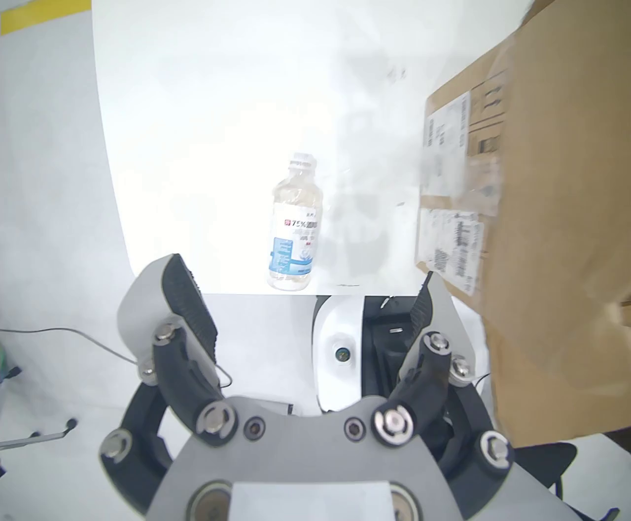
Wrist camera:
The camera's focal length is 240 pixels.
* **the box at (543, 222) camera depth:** 14.5 cm
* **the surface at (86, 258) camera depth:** 101.0 cm
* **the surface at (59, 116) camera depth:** 83.5 cm
